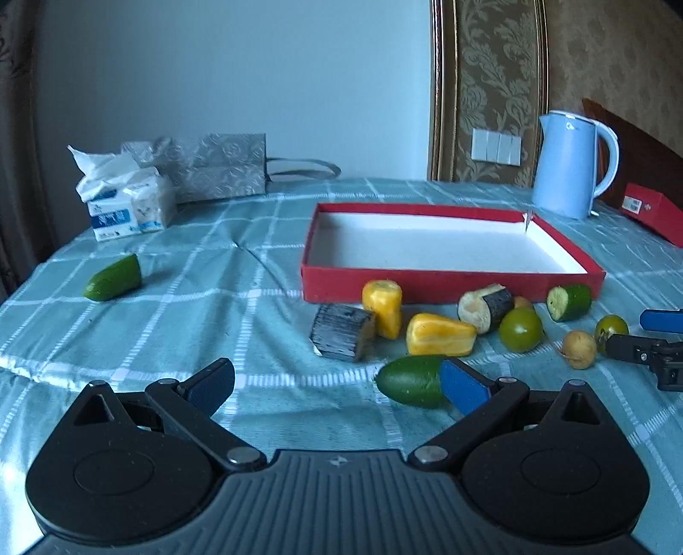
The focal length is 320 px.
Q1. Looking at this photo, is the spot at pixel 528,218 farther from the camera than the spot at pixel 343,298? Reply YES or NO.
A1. YES

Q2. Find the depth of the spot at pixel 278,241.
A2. 0.383 meters

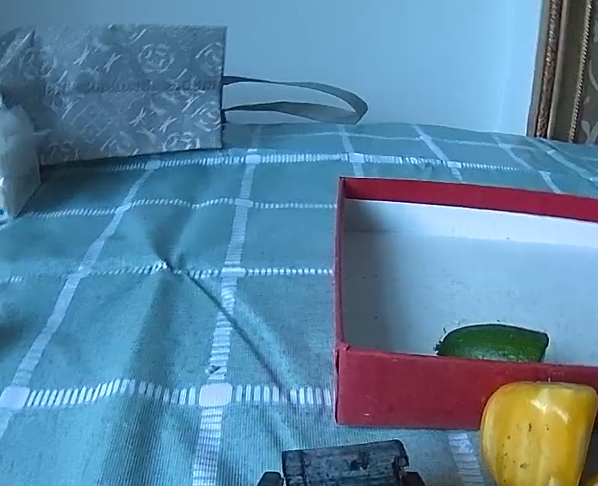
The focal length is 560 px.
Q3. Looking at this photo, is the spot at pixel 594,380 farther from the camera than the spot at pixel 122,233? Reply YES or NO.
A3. NO

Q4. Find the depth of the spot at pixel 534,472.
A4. 0.145 meters

